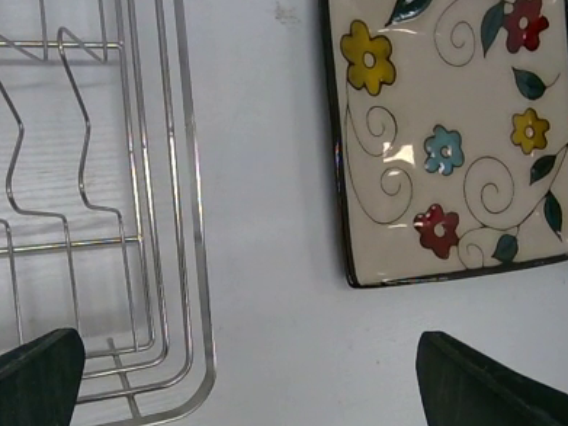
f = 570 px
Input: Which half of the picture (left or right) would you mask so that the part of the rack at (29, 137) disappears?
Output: left
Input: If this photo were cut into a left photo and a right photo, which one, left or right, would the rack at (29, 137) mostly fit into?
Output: left
